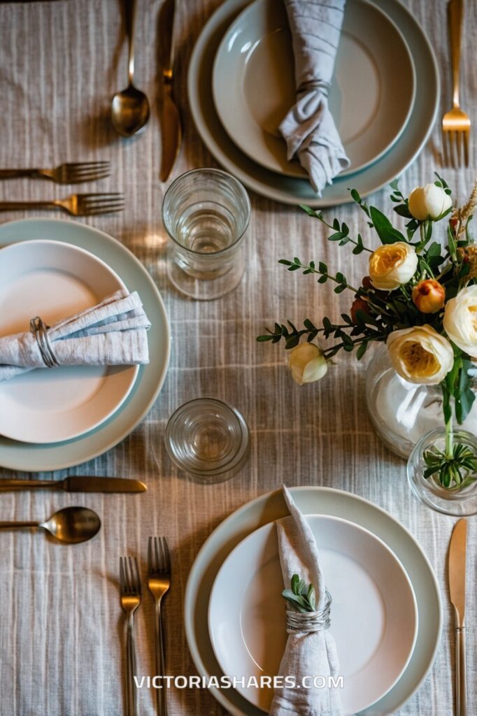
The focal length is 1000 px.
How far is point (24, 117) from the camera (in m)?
1.132
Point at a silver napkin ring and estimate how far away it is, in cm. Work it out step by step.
Pixel: (43, 341)
Edge pixels: (35, 316), (53, 367)
Span in the image = √((53 - 35)² + (367 - 316)²) = 54 px
Real span ≈ 5.5 cm
Distance = focal length · real span / span in the image = 1000 · 5.5 / 54 = 101.9 cm
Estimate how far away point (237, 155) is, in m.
1.102
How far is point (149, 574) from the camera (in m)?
1.030
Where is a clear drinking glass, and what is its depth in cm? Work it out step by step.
Pixel: (205, 232)
Edge pixels: (205, 299), (207, 169)
Span in the image = √((207 - 205)² + (299 - 169)²) = 130 px
Real span ≈ 14.2 cm
Distance = focal length · real span / span in the image = 1000 · 14.2 / 130 = 109.2 cm
